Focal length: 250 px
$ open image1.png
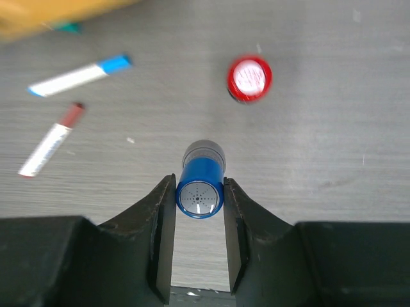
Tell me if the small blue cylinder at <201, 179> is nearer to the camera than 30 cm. yes
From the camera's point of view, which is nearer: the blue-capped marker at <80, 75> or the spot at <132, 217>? the spot at <132, 217>
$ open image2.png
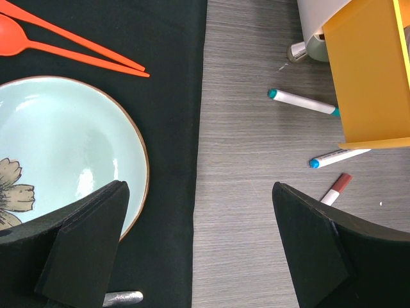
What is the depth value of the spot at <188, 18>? ~29.9 cm
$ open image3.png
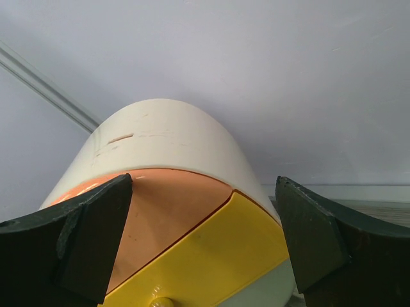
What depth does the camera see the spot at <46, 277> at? ~7.4 cm
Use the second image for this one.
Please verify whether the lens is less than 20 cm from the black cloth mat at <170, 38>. no
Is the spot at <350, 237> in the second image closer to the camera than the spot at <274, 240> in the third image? yes
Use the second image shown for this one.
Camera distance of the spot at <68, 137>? ~27.2 cm
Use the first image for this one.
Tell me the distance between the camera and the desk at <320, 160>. ~27.0 cm
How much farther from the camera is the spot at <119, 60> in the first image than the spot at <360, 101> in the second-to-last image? 5.7 cm
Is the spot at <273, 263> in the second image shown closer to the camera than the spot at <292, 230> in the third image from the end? no
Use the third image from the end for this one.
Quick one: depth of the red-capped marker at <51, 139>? ~29.8 cm
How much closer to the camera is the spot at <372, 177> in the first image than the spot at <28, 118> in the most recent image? 21.0 cm
